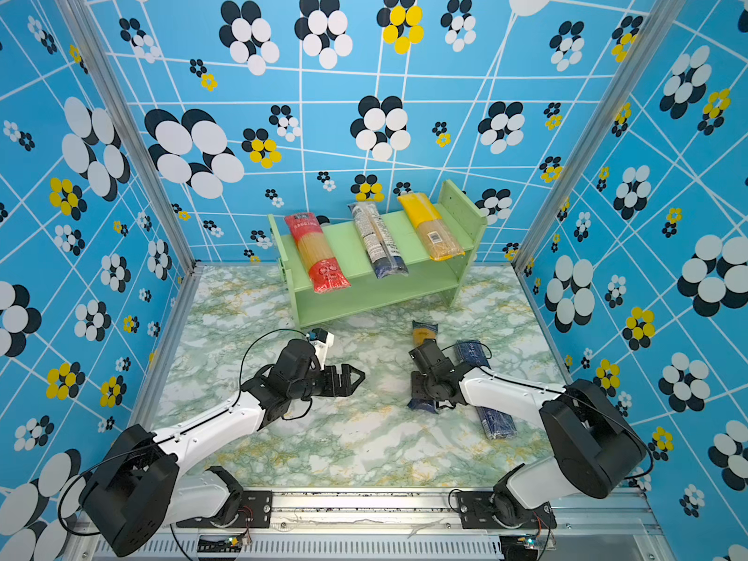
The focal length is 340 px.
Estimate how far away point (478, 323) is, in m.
1.066
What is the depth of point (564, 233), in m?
1.030
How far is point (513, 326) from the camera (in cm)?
105.8
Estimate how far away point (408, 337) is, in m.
1.033
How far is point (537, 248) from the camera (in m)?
1.159
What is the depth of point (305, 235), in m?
0.864
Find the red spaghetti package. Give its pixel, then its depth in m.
(325, 273), 0.769 m
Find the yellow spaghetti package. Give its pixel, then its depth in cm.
(442, 245), 84.5 cm
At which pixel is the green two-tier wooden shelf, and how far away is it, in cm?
(433, 283), 99.1 cm
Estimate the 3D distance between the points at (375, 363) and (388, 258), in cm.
32.8
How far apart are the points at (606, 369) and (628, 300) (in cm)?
18.3
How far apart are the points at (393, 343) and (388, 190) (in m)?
0.466
